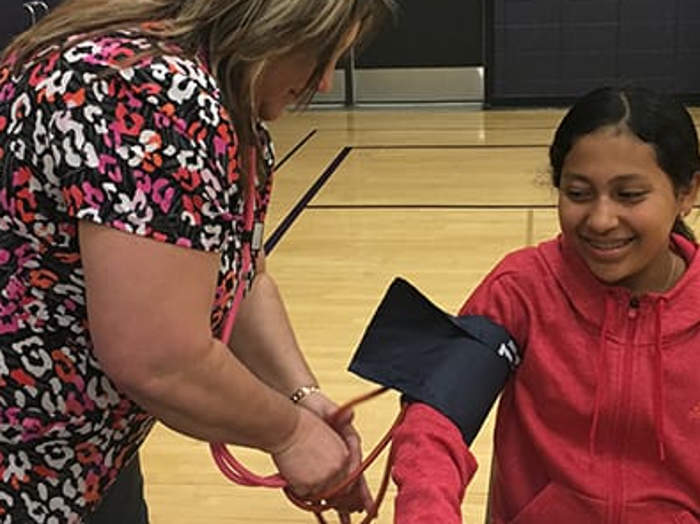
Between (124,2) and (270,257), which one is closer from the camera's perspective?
(124,2)

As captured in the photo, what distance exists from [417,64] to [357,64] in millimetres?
448

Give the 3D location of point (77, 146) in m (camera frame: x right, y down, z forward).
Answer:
(-0.25, -0.11, 1.09)

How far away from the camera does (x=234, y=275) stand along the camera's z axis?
1292 millimetres

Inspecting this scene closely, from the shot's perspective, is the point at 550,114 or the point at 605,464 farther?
the point at 550,114

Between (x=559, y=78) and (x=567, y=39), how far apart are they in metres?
0.28

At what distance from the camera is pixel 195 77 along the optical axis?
1.11 m

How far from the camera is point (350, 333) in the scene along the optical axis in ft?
12.8

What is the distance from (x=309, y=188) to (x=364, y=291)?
1.90m

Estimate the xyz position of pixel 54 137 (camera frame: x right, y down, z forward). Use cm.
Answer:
(-28, -12, 110)

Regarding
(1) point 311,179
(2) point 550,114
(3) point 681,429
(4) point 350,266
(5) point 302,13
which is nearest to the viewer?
(5) point 302,13

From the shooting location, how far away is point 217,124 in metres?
1.12

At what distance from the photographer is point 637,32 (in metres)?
8.12

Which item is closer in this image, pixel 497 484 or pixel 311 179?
pixel 497 484

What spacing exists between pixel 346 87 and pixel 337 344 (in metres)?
5.23

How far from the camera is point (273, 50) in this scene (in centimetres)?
116

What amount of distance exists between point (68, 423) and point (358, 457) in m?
0.36

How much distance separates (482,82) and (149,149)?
7638mm

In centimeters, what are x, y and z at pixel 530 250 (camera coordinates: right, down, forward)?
(25, -2, 161)

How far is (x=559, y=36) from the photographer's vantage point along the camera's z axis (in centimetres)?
824

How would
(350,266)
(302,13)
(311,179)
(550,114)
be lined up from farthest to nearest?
(550,114)
(311,179)
(350,266)
(302,13)

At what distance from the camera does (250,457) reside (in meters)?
3.13

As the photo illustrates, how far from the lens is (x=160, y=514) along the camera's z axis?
2.80 metres
